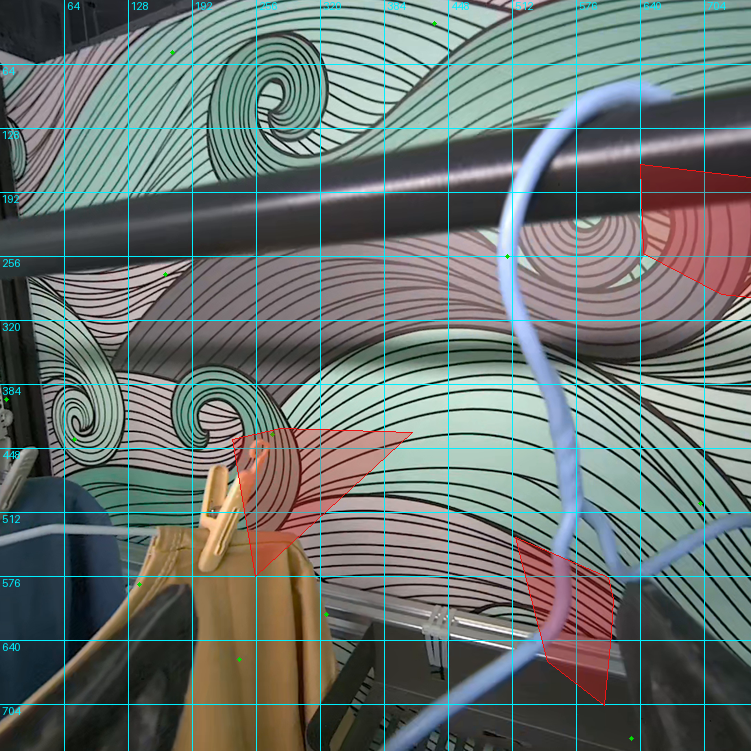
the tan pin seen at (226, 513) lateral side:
left
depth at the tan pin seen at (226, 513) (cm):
28
